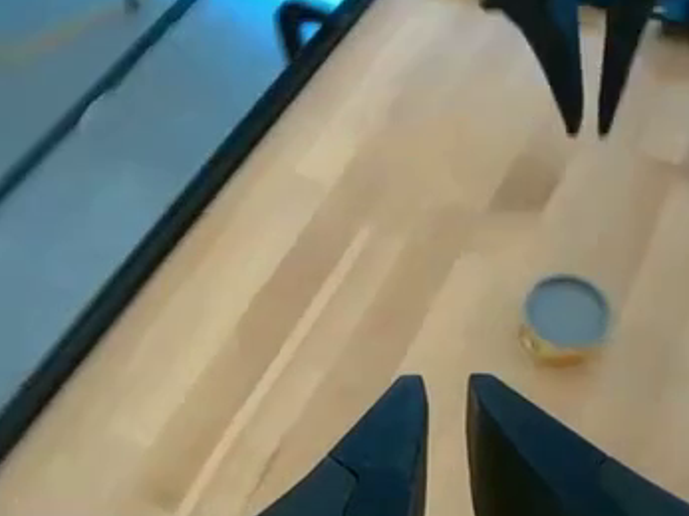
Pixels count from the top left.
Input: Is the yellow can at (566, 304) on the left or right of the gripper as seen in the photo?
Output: right
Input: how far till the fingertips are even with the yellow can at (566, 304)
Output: around 14.6 inches
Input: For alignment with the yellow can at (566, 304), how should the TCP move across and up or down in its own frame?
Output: right: 5.2 inches and down: 4.9 inches
